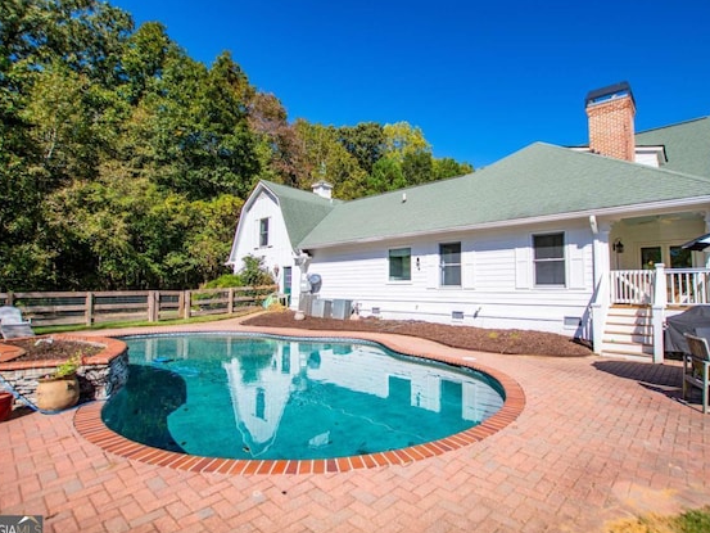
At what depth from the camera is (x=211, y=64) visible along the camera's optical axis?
2958 centimetres

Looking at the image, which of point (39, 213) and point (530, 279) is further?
point (39, 213)

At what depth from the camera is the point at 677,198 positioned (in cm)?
796

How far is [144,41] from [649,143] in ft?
114

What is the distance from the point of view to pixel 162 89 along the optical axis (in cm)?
2803

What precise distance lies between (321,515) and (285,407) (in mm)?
3758

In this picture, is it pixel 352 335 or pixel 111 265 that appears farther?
pixel 111 265

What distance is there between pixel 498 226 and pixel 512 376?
5730 millimetres

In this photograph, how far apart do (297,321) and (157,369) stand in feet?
21.4

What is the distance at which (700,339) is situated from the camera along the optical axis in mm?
4465

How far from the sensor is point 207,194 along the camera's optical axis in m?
26.4

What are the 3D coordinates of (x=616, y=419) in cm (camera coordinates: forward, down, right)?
(438, 194, 333)

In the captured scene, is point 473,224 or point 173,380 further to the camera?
point 473,224

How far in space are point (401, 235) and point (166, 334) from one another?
29.3 feet

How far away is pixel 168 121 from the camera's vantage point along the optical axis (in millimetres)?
24284

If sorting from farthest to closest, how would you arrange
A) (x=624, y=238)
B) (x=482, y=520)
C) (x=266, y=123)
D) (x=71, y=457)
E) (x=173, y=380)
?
(x=266, y=123) → (x=624, y=238) → (x=173, y=380) → (x=71, y=457) → (x=482, y=520)

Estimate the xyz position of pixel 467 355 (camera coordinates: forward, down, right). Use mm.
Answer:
(8407, 2111, 2707)

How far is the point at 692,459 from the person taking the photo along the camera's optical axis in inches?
131

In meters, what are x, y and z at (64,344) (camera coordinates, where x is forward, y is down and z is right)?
(7.21, 1.51, -5.54)

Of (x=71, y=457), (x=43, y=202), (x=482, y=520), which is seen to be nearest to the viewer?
(x=482, y=520)

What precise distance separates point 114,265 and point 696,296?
71.0 feet

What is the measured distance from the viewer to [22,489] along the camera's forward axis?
10.2 feet

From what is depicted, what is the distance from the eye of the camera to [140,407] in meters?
6.27
